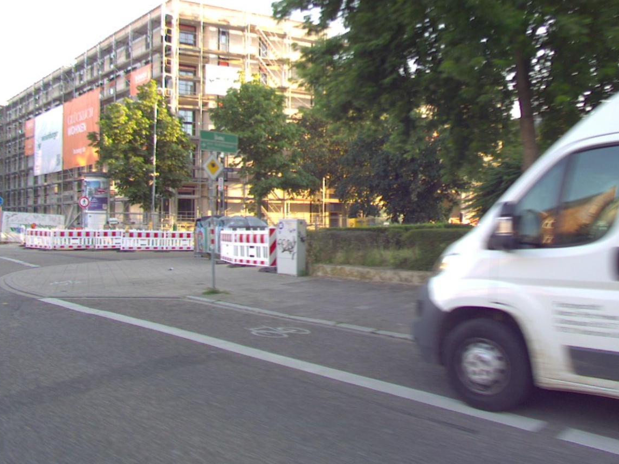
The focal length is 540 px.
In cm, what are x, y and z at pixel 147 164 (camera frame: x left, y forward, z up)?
(959, 3287, 393)

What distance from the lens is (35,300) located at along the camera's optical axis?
1034 cm

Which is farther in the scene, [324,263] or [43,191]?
[43,191]

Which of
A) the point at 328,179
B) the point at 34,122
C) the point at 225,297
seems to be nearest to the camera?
the point at 225,297

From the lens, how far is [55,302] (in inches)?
392

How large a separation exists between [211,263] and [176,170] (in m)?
15.0

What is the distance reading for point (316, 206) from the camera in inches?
1512

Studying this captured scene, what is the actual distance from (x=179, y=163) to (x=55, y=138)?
2701 centimetres

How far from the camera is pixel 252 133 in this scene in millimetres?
23377

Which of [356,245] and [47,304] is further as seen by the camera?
[356,245]

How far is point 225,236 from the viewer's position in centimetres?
1773

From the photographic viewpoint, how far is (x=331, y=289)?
38.8 feet

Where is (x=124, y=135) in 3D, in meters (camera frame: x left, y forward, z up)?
(10.42, 31.30, 5.33)

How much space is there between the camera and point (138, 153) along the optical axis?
31450 mm

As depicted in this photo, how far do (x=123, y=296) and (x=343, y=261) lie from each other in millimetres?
5362

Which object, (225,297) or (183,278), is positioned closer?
(225,297)

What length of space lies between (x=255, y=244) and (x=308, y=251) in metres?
1.70

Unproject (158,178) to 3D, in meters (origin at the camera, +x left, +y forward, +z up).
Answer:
(8.90, 32.68, 3.10)

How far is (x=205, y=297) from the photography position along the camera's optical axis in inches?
419

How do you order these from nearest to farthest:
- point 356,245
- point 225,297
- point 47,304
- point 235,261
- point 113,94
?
1. point 47,304
2. point 225,297
3. point 356,245
4. point 235,261
5. point 113,94

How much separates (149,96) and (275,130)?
42.2ft

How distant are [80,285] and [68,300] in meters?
2.13

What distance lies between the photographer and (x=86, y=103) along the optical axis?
4704cm
